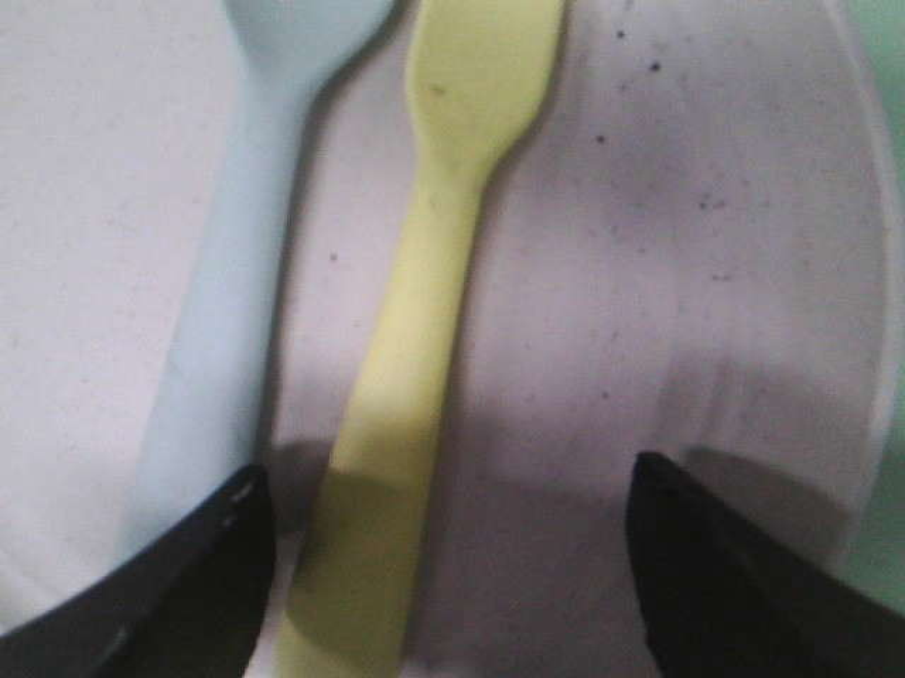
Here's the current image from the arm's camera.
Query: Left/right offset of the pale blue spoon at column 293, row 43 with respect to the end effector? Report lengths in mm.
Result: 30 millimeters to the left
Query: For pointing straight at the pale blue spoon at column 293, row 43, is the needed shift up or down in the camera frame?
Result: up
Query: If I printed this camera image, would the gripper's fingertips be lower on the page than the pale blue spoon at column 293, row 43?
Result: yes
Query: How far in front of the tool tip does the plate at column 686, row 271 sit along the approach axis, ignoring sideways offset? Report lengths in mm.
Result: 24 millimeters
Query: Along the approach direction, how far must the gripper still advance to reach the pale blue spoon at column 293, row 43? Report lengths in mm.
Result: 30 millimeters
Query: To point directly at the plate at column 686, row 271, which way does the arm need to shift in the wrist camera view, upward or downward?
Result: up
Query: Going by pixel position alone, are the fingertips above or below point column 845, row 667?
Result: above
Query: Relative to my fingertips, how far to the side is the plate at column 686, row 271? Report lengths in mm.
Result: 40 millimeters to the right
